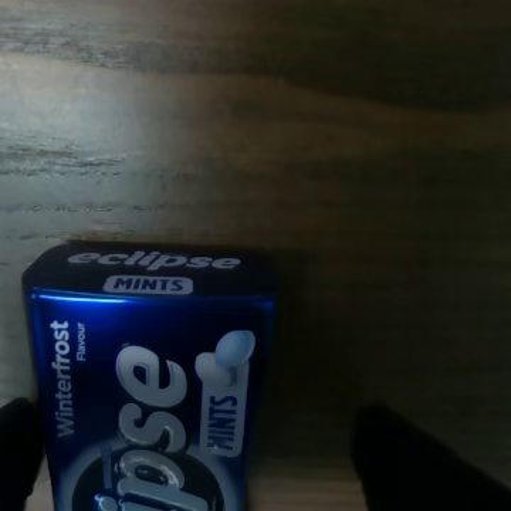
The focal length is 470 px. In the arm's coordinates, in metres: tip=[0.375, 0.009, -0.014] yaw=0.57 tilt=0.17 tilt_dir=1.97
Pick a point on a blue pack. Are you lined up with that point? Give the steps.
Blue pack: at (152, 312)
Spot straight below the gripper: (203, 402)
Gap right in the image ~ -0.008 m
Gap up in the image ~ 0.031 m
Image right, in the arm's axes = (cos(yaw), sin(yaw)) = (cos(0.57), sin(0.57)) = (0.842, 0.540)
Image up, in the arm's axes = (-sin(yaw), cos(yaw)) = (-0.540, 0.842)
Move = gap right * image right + gap up * image up = -0.008 * (0.842, 0.540) + 0.031 * (-0.540, 0.842) = (-0.023, 0.022) m
Goal = tip + move = (0.375, 0.009) + (-0.023, 0.022) = (0.352, 0.031) m
Distance to move = sqrt((-0.023)**2 + 0.022**2) = 0.032 m
Lined up (within 0.02 m)? 0.032 >= 0.02, so no
